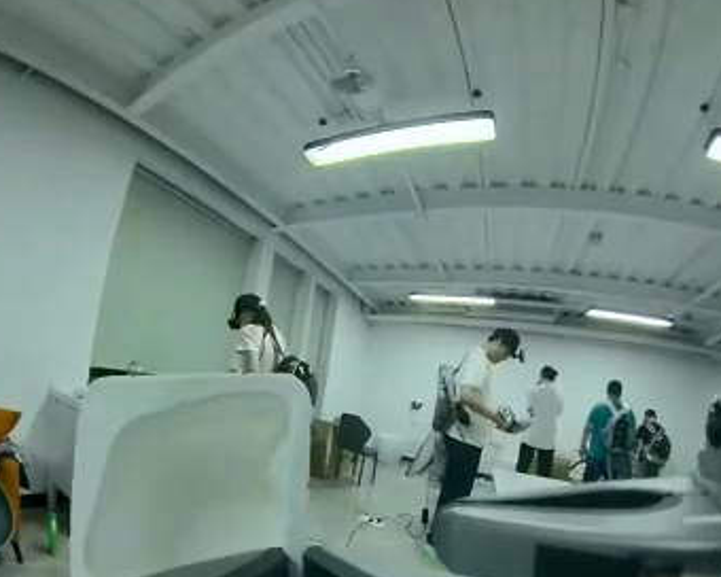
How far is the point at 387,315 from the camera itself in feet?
16.236

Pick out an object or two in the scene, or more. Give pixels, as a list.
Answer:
- tray (187, 486)

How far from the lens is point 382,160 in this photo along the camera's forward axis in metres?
2.502

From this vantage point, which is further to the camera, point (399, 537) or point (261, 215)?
point (261, 215)

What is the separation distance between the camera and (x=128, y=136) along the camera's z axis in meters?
1.864

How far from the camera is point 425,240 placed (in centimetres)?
358.8

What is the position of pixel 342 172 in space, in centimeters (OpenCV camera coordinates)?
(-12.3, -93.4, 267.2)

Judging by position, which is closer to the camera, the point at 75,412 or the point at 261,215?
the point at 75,412

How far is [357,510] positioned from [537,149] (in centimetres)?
299.6

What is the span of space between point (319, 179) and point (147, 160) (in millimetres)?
1343

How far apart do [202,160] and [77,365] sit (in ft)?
5.584

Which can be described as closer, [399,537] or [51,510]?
[51,510]

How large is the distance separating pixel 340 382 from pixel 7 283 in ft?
13.205

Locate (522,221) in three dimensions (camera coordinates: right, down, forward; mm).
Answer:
(1467, -650, 2997)

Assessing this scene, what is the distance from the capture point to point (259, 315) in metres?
1.933

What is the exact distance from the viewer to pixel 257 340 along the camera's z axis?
179.5cm

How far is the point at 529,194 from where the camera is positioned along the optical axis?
98.38 inches

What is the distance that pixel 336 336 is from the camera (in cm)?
440.0
